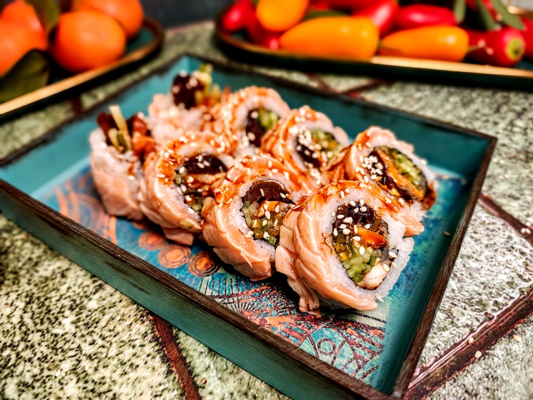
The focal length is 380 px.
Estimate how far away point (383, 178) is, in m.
0.172
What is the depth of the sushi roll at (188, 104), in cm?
24.9
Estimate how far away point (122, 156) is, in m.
0.187
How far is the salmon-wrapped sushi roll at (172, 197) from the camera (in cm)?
18.8
